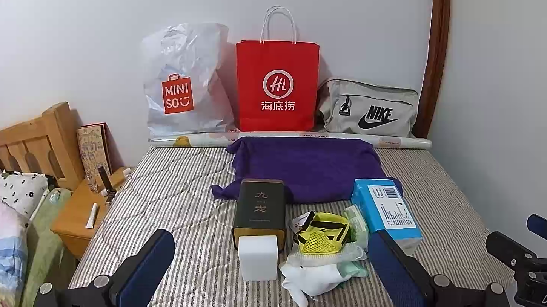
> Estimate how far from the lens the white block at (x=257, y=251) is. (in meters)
Approx. 0.276 meters.
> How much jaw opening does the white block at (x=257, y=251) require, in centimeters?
Approx. 4.9 centimeters.
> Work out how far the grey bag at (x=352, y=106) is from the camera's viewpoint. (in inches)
Approx. 25.6 inches.
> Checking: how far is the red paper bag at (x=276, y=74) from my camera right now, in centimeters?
Approx. 60.2 centimeters.
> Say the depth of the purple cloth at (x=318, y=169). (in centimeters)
Approx. 55.1 centimeters.
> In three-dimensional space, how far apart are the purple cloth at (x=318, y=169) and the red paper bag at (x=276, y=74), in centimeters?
Approx. 28.3 centimeters.
